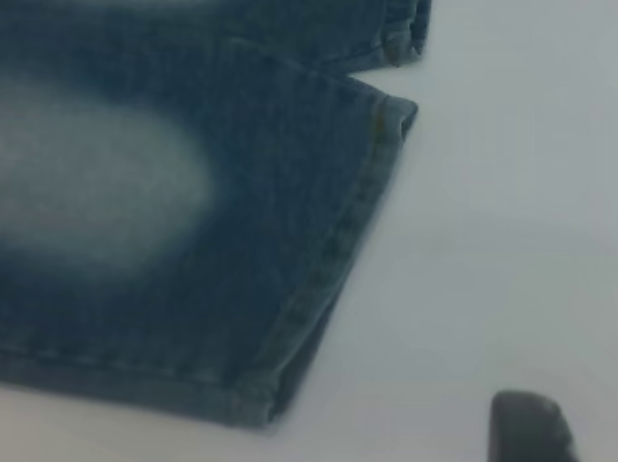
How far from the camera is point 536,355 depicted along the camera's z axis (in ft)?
1.42

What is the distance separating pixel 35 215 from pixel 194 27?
13.4 cm

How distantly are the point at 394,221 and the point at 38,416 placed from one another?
0.18m

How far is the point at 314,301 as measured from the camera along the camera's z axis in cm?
45.9

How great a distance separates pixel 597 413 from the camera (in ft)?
0.38

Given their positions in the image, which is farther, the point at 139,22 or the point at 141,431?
the point at 139,22

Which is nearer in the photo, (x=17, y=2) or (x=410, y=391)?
(x=410, y=391)

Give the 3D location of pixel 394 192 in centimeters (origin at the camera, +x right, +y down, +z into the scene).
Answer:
(4.1, -1.9, 48.4)

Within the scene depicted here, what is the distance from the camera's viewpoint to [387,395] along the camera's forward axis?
17.06 inches

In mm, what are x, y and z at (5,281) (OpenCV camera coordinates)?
(-143, 24, 486)

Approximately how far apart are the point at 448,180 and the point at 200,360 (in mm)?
145

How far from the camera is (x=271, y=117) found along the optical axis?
51.4cm

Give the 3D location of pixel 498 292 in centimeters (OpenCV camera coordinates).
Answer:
(8.5, 2.8, 45.1)

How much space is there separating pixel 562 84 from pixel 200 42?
0.19 metres

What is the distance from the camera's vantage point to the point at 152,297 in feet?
1.54

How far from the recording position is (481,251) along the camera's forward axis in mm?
462

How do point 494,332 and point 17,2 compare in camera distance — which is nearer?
point 494,332

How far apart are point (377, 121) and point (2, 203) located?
19.2 centimetres

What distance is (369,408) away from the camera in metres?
0.43

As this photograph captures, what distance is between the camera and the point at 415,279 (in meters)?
0.46

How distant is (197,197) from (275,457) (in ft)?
0.45
